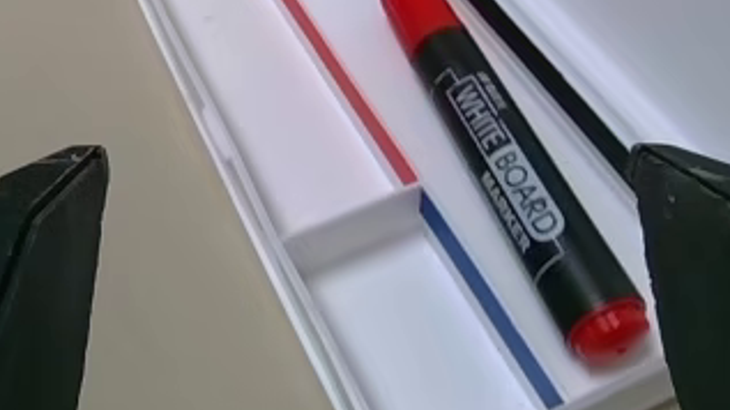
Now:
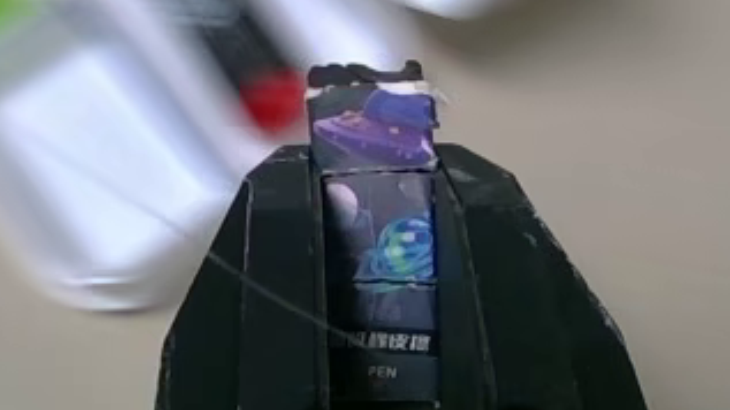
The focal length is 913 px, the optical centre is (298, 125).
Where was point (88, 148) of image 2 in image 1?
[409, 334]
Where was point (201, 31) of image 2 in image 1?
[529, 249]
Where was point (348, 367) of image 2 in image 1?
out of view
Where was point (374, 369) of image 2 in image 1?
out of view
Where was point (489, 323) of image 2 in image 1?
on the gripper
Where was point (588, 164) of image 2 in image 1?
out of view
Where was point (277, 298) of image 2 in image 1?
moved
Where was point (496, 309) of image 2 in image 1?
on the gripper
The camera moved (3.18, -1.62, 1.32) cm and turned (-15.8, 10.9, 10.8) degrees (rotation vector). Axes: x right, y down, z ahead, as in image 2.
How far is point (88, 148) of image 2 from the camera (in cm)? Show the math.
Match in image 1: (409, 334)
Lens distortion: small
With the camera's turn undone = (409, 334) rotated by (15.8, -10.9, -10.8) degrees = (247, 71)
Parallax in x = 247 - 88 = 159 px
Pixels from centre = 247 - 298 = -51 px
Depth = (focal length · move right - pixels from centre · move ahead) / parallax = (913 · 3.18 - (-51) · 1.32) / 159 = (2903.34 - (-67.32)) / 159 = 2970.66 / 159 = 18.7 cm
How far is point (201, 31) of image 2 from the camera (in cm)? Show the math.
Match in image 1: (529, 249)
Lens distortion: small
With the camera's turn undone = (529, 249) rotated by (15.8, -10.9, -10.8) degrees = (346, -32)
Parallax in x = 346 - 201 = 145 px
Pixels from centre = 346 - 298 = 48 px
Depth = (focal length · move right - pixels from centre · move ahead) / parallax = (913 · 3.18 - 48 · 1.32) / 145 = (2903.34 - 63.36) / 145 = 2839.98 / 145 = 19.6 cm
